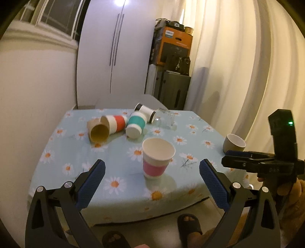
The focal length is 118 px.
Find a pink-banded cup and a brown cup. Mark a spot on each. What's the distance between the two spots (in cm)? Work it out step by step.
Pink-banded cup: pixel (155, 160), depth ~ 23.2 cm
Brown cup: pixel (99, 131), depth ~ 37.7 cm
Offset across the image ~ 19.7 cm
Depth offset = 37.7 - 23.2 = 14.5 cm
Straight-line distance = sqrt(offset across the image**2 + depth offset**2) = sqrt(19.7**2 + 14.5**2) = 24.5 cm
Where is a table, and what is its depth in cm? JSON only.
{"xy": [63, 152], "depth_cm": 28.5}
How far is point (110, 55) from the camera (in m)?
1.264
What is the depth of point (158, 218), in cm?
50.8
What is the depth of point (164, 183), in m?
0.276
